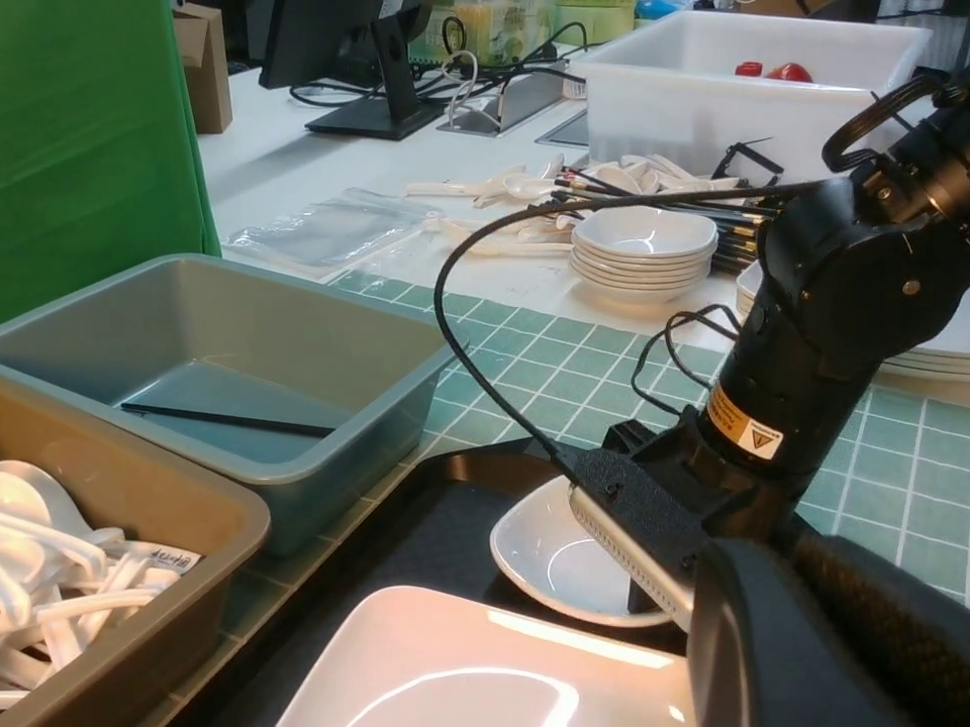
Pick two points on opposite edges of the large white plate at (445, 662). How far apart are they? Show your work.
True size ~ 18.5 cm
Edge pixels: (320, 656), (675, 656)
Apparent size = 675 - 320 = 355 px
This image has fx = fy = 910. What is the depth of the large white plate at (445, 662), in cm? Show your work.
Depth = focal length * true size / apparent size = 910 * 18.5 / 355 = 47.4 cm
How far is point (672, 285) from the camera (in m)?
0.881
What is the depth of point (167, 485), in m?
0.515
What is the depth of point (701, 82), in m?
1.144
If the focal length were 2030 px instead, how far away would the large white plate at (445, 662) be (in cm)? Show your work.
Depth = focal length * true size / apparent size = 2030 * 18.5 / 355 = 105.8 cm
